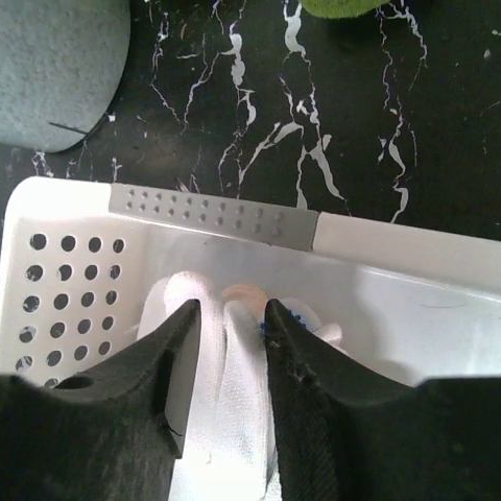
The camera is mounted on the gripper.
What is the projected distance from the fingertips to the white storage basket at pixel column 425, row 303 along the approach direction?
Looks like 0.5in.

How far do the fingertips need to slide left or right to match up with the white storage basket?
That's 3.1in right.

